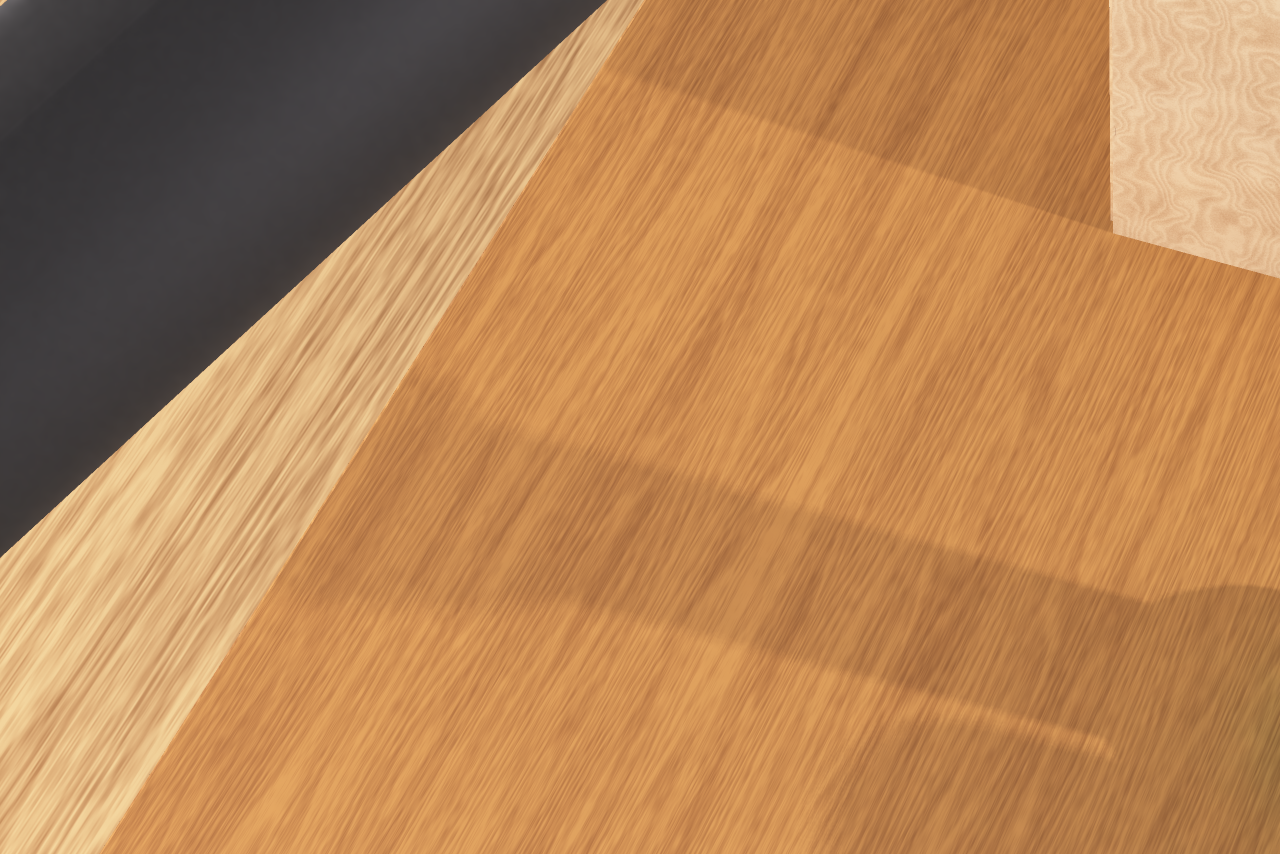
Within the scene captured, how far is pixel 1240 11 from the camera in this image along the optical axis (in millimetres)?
970

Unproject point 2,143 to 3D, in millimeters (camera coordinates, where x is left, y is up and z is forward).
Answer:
(83, 37, 341)

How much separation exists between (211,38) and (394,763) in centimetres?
68.9

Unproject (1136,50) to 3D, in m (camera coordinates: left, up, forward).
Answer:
(-0.191, 0.145, 1.012)

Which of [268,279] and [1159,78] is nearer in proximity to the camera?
[268,279]

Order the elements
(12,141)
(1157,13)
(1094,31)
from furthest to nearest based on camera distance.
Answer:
(1094,31) → (1157,13) → (12,141)

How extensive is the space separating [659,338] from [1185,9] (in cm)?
26.1

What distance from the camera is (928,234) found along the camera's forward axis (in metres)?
1.121

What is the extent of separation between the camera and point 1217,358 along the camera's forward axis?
1061mm

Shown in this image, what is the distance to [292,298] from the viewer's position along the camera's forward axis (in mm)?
2110

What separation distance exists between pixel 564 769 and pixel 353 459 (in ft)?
0.585

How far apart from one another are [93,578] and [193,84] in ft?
5.510

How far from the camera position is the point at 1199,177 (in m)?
1.053

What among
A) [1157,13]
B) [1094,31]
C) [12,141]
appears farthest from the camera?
[1094,31]

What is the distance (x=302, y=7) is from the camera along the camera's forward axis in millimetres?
345

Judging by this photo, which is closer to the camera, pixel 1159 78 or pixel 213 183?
pixel 213 183

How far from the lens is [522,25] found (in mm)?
360

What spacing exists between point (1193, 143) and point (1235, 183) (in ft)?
0.081

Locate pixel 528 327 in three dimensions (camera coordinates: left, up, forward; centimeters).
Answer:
(4.8, 4.2, 112.3)

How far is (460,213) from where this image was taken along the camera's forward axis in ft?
7.010

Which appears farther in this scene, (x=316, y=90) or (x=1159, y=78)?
(x=1159, y=78)

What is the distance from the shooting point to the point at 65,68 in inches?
13.51

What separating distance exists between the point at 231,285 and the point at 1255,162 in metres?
0.744
